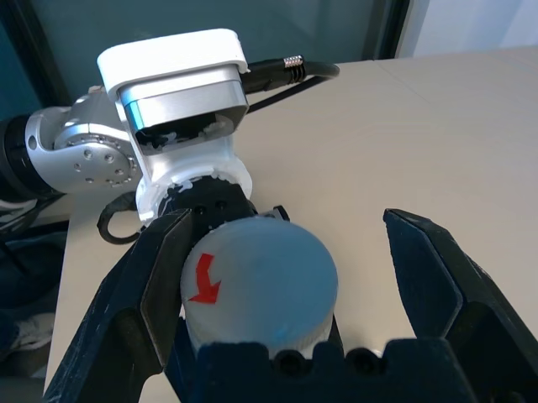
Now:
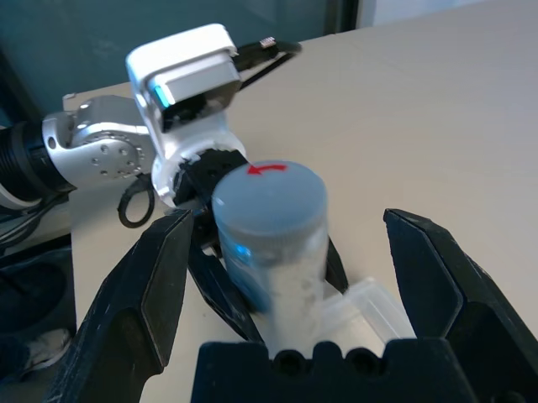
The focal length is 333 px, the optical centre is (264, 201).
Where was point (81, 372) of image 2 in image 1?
on the gripper
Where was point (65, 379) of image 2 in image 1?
on the gripper
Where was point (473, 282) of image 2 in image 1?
on the gripper
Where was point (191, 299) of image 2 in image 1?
hidden
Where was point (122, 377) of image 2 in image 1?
on the gripper
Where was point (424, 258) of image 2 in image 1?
on the gripper
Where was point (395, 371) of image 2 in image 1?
on the gripper
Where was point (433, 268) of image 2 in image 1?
on the gripper
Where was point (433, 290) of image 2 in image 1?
on the gripper
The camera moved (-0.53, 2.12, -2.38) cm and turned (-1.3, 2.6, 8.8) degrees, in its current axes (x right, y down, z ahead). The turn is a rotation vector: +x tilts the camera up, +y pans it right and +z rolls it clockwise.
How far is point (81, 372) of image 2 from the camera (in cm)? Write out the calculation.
In image 1: it moves with the camera, so can't triangulate
Depth ≈ 6.6 cm
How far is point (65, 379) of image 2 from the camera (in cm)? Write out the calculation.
In image 1: it moves with the camera, so can't triangulate
Depth ≈ 6.5 cm
